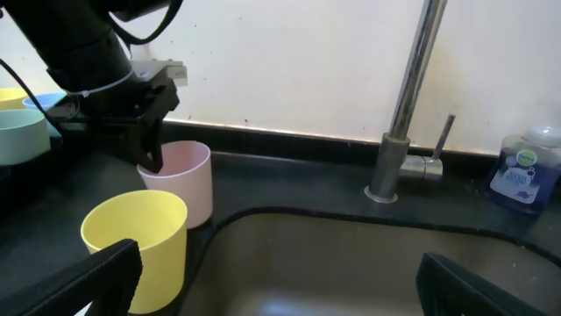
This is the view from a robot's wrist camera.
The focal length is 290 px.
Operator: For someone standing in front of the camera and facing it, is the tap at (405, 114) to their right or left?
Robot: left
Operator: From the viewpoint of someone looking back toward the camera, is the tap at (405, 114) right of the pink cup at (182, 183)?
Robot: no
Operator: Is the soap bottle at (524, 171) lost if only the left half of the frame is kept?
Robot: yes
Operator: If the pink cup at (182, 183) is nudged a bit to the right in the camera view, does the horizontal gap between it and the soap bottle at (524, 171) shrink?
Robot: yes
